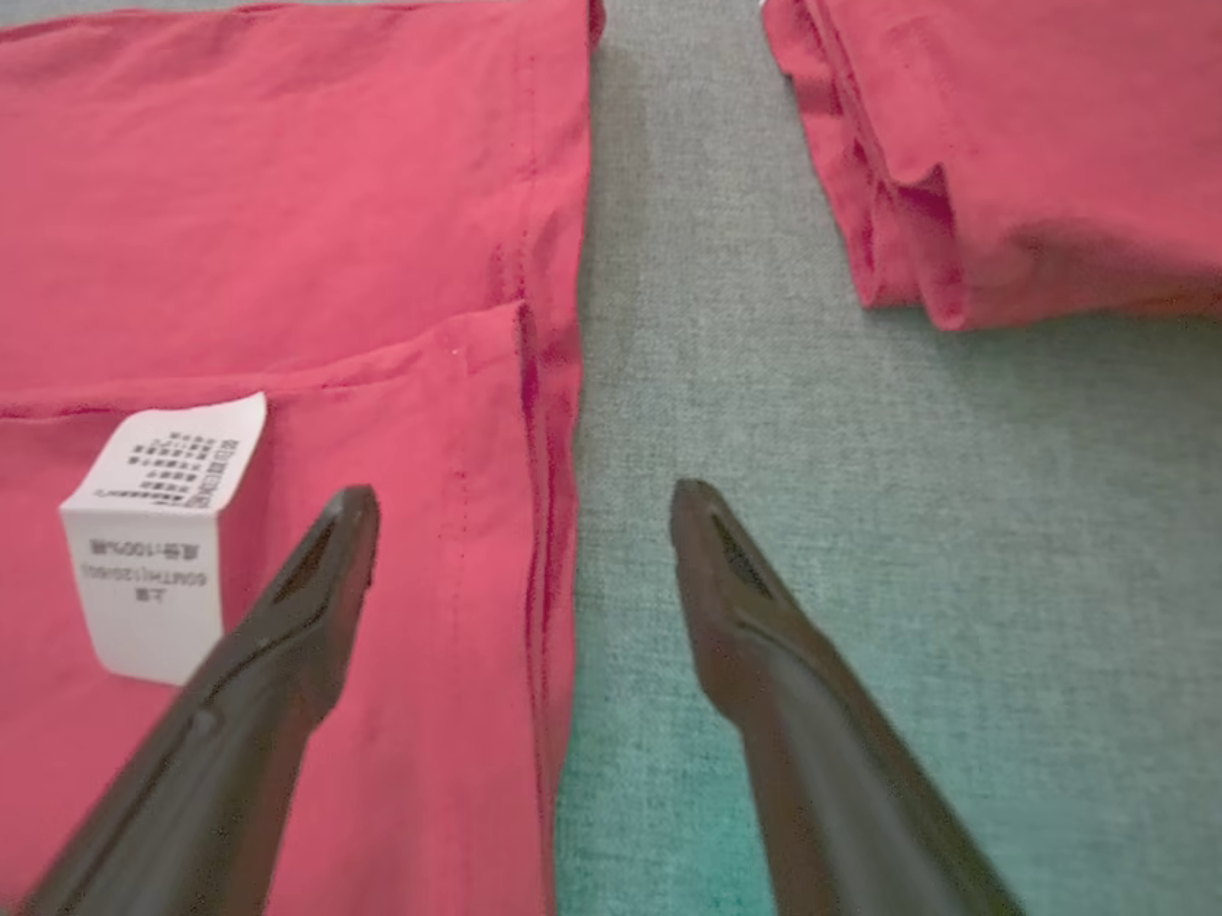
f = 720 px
| estimated width of the small white rectangular care label (centimeters) | 2.6 |
| the small white rectangular care label span (centimeters) | 4.8 |
| camera range to the small white rectangular care label (centimeters) | 11.4 |
